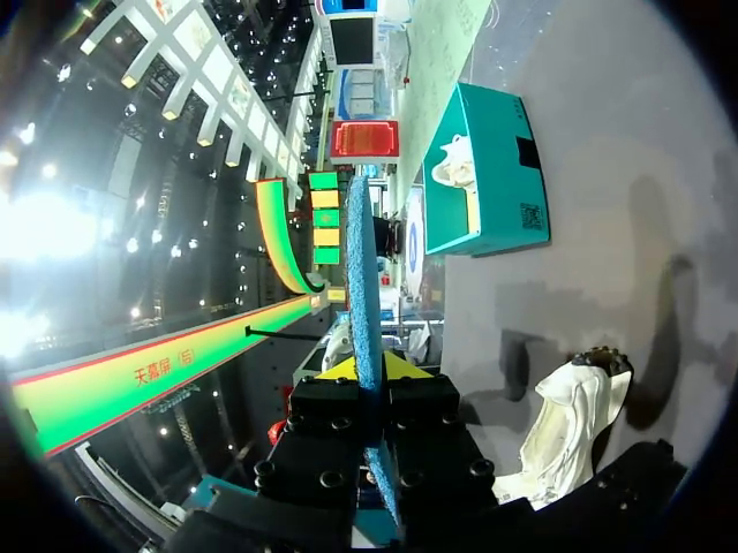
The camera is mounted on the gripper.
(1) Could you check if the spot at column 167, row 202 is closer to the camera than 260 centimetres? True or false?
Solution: false
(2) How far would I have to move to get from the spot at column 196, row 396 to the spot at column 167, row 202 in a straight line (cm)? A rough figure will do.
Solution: 510
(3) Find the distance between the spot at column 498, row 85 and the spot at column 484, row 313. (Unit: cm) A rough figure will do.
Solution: 58
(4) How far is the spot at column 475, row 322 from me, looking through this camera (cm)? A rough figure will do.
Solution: 64
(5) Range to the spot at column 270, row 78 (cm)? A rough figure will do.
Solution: 622
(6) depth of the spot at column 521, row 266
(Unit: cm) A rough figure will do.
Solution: 42
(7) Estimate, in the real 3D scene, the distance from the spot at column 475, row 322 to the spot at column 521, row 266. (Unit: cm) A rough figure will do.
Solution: 27
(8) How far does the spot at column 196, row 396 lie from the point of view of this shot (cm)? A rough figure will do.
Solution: 463
